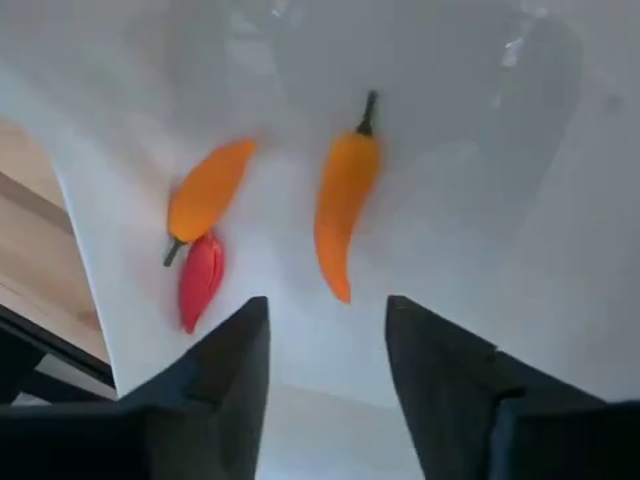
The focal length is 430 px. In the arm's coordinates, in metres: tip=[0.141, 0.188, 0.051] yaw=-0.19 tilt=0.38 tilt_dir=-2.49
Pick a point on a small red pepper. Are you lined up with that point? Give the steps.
Small red pepper: at (200, 275)
Going straight down, the gripper lands at: (364, 208)
Offset right in the image ~ -0.061 m
Offset up in the image ~ -0.036 m
Image right, in the arm's axes = (cos(yaw), sin(yaw)) = (cos(-0.19), sin(-0.19)) = (0.982, -0.189)
Image up, in the arm's axes = (-sin(yaw), cos(yaw)) = (0.189, 0.982)
Move = offset right * image right + offset up * image up = -0.061 * (0.982, -0.189) + (-0.036) * (0.189, 0.982) = (-0.067, -0.024) m
Goal = tip + move = (0.141, 0.188) + (-0.067, -0.024) = (0.074, 0.164) m
Length of the move = sqrt((-0.067)**2 + (-0.024)**2) = 0.071 m
Lined up (within 0.02 m)? 0.071 >= 0.02, so no
